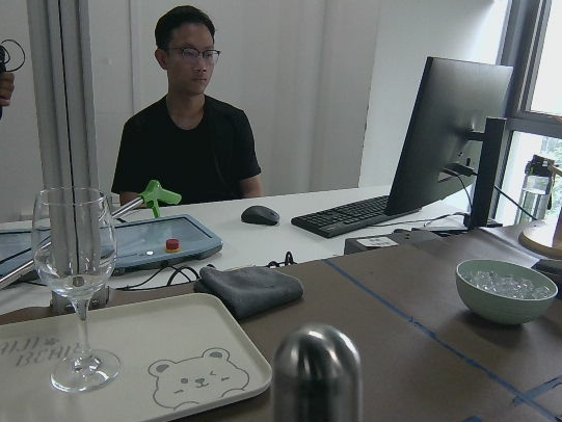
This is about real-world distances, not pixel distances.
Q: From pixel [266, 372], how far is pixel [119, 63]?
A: 87.9 inches
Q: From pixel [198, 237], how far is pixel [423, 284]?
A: 21.7 inches
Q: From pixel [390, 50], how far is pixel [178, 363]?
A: 83.3 inches
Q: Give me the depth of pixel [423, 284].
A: 30.6 inches
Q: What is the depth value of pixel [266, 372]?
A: 20.7 inches
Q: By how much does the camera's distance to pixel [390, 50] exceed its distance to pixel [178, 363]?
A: 70.4 inches
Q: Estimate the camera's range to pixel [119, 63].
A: 95.0 inches
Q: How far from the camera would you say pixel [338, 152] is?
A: 101.3 inches
